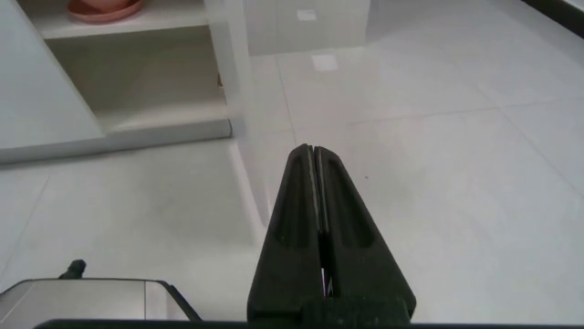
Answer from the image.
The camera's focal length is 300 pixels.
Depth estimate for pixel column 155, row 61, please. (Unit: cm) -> approximately 106.3 cm
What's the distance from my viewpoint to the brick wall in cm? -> not found
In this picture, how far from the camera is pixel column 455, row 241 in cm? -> approximately 74.0 cm
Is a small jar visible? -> no
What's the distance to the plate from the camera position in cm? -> approximately 65.6 cm
